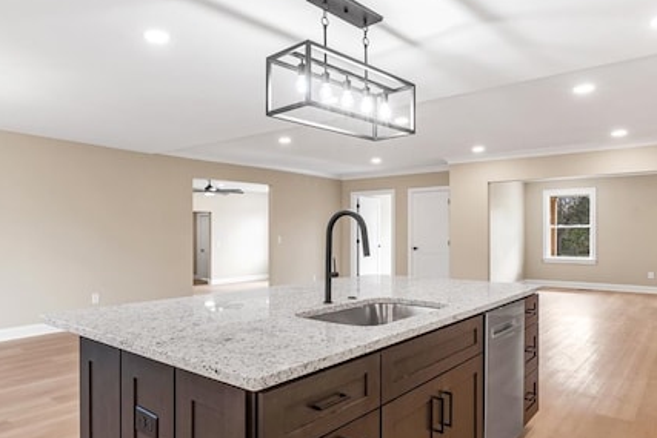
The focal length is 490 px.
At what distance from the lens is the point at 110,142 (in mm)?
5818

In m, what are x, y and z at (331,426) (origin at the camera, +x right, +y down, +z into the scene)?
(0.01, 0.56, 1.28)

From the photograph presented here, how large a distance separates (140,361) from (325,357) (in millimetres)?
575

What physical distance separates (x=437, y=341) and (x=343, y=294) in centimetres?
80

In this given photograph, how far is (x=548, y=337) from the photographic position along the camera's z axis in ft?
18.1

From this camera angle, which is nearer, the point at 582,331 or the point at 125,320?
the point at 125,320

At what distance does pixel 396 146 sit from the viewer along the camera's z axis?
6654 mm

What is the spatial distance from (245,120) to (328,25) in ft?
7.47

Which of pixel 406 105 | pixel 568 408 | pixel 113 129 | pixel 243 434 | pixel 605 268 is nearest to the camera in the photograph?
pixel 243 434

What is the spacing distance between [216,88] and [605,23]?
2.57 meters

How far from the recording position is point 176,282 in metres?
6.84

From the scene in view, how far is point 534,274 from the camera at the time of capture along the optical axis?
10429 millimetres

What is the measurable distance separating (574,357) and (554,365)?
402mm

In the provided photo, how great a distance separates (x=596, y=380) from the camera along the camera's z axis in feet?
13.1

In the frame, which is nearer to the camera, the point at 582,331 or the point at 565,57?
the point at 565,57

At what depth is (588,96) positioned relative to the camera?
4461 millimetres

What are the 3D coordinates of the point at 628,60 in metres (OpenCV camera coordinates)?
(2.00, -1.05, 3.52)

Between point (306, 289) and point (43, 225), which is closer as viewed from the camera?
point (306, 289)

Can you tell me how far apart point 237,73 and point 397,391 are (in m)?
2.64

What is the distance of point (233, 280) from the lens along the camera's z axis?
1127 cm

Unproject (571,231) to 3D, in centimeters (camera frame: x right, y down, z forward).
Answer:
(485, 28, 1018)

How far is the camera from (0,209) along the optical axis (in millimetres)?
4999

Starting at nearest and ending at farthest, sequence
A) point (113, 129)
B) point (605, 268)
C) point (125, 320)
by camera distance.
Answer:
1. point (125, 320)
2. point (113, 129)
3. point (605, 268)
